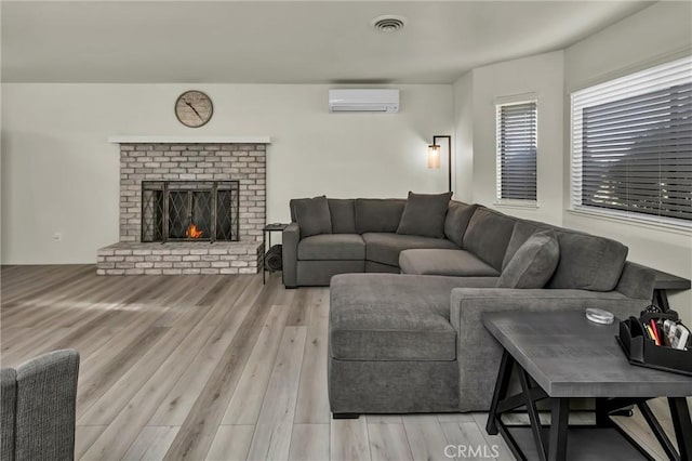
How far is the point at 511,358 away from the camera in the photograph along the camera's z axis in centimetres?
188

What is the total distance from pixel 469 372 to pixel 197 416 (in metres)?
1.32

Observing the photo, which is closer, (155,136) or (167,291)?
(167,291)

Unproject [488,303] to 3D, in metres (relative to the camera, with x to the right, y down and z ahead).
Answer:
(0.67, 0.34, 2.08)

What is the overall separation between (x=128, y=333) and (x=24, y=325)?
93cm

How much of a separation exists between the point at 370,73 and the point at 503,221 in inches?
101

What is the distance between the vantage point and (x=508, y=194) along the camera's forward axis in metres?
4.91

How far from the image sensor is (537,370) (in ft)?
4.69

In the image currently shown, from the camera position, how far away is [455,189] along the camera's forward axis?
593 cm

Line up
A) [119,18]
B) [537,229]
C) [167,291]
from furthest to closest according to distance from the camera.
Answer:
1. [167,291]
2. [119,18]
3. [537,229]

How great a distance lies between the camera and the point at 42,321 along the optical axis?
3559 millimetres

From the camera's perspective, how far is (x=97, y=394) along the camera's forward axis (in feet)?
7.73

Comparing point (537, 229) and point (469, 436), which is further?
point (537, 229)

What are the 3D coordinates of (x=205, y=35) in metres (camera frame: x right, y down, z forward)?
(-1.20, -1.68, 3.80)

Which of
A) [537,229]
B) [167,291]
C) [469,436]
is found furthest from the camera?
[167,291]

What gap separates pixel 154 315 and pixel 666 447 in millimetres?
3513

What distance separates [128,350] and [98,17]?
250 cm

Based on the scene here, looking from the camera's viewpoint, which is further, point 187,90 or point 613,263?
point 187,90

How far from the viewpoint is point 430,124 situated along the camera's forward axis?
5953 mm

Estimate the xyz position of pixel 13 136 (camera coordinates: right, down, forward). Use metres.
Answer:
(-4.34, -1.22, 5.77)

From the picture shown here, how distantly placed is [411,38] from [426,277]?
2.20 meters

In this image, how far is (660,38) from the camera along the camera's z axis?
3.05 meters

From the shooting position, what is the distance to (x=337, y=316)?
2.20 m
